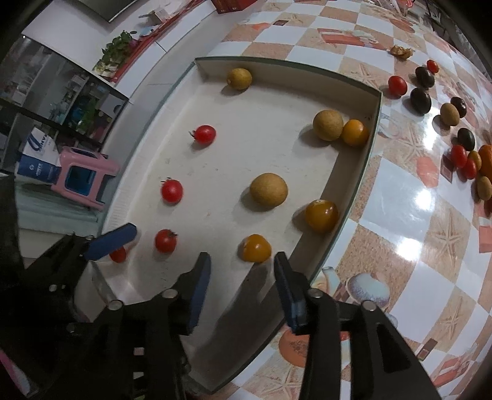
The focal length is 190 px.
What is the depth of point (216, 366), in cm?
13.7
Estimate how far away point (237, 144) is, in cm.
16.5
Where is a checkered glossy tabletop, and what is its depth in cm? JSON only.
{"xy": [400, 215], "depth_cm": 11.1}
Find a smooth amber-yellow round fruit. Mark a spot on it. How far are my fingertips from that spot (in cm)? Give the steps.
Where the fingertips would meet: at (243, 262), depth ≈ 12.9 cm
Smooth amber-yellow round fruit: at (256, 248), depth ≈ 12.9 cm
Forward = object depth − fingertip depth = 12.9 − 12.9 = 0.0 cm
Right of the fingertips ≈ 0.9 cm
Down from the fingertips ≈ -1.0 cm
Straight-line distance = √(forward² + right² + down²) = √(0.0² + 0.9² + (-1.0)²) = 1.3 cm
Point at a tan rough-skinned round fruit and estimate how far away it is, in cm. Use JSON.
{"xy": [268, 193], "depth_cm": 12.5}
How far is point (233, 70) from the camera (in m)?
0.156
